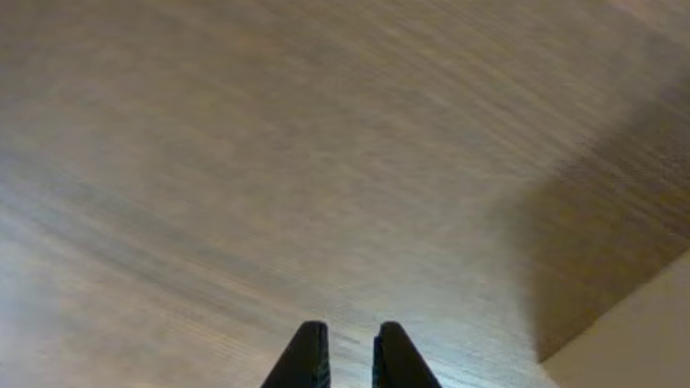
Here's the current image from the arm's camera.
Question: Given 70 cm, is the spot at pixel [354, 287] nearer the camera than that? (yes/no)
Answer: Yes.

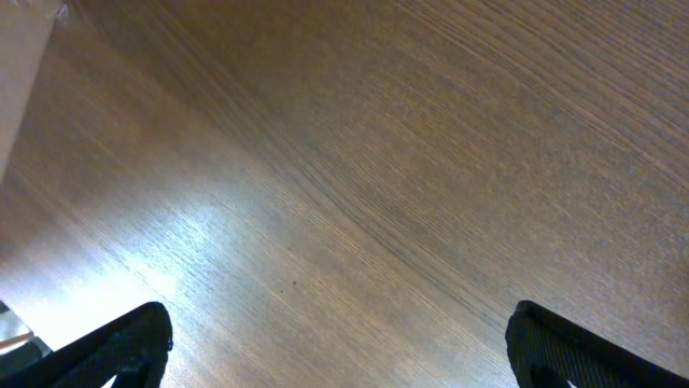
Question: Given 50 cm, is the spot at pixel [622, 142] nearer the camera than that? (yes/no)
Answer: Yes.

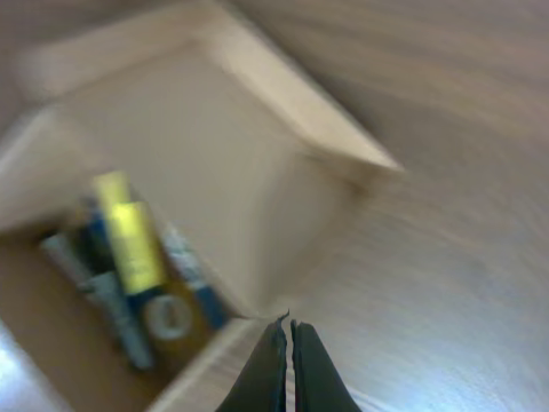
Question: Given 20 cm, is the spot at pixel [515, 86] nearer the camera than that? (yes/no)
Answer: No.

